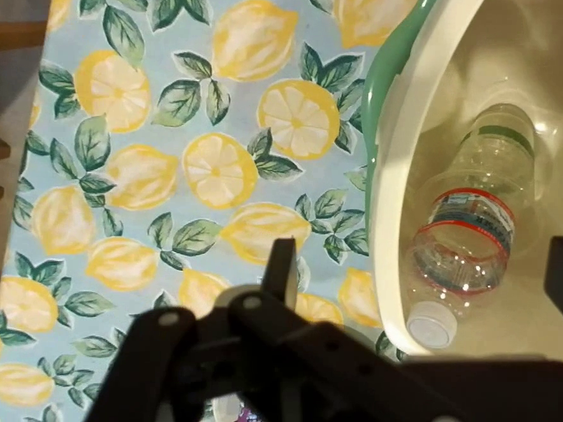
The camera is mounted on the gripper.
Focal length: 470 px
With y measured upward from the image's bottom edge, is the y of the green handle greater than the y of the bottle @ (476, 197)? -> Yes
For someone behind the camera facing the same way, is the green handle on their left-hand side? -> No
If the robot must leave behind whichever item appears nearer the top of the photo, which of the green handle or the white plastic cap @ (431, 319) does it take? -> The white plastic cap
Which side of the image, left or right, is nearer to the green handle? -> Right
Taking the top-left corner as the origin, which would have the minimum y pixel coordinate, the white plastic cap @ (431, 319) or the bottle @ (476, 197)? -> The bottle
